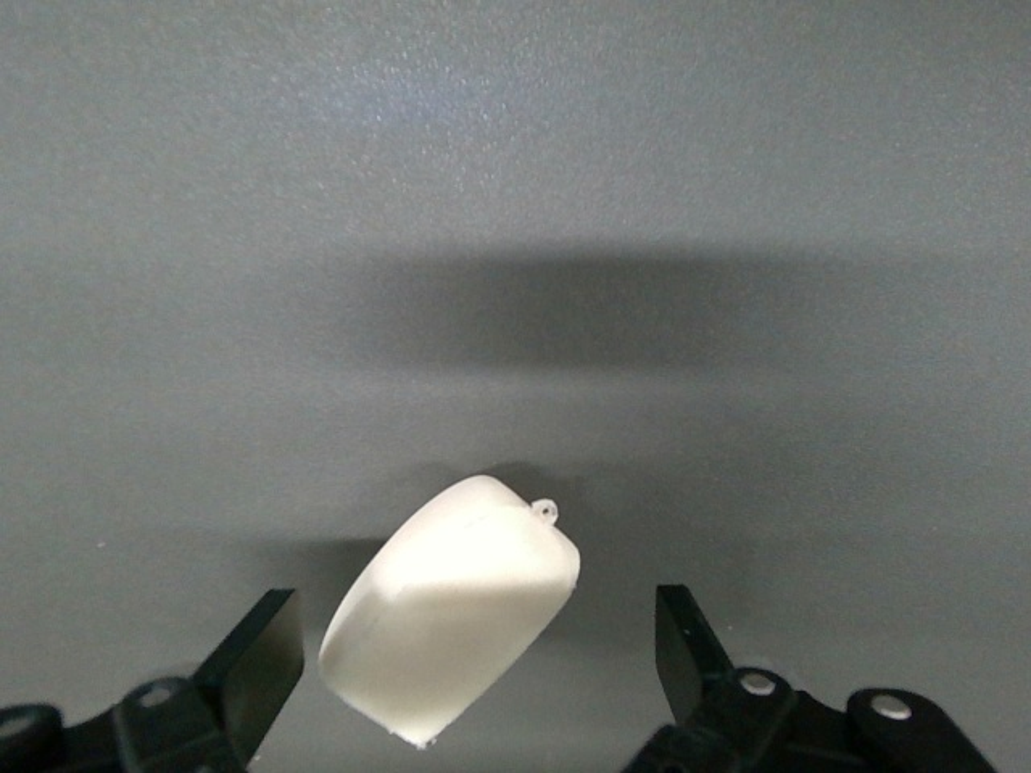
**Give me the direct distance from the table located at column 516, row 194 to the bun located at column 459, row 604.**
98 mm.

**Would a ruler show the bun as wider than 30 mm? (Y/N)**
Y.

**how long the bun is?**
67 mm.

**Tell me the distance between the camera and the bun.**
142 mm.

